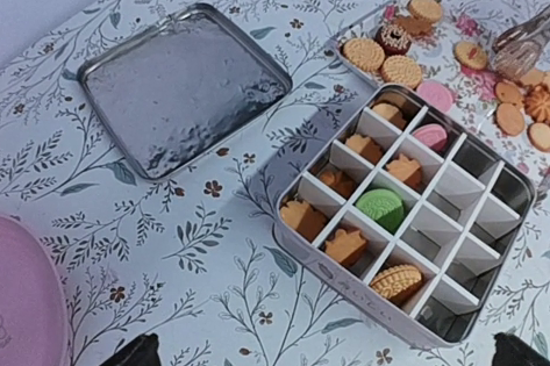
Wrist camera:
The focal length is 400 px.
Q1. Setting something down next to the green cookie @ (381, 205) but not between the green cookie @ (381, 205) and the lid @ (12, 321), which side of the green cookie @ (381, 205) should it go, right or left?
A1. Right

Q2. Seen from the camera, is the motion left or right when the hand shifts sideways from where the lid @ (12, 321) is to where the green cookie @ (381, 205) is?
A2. Right

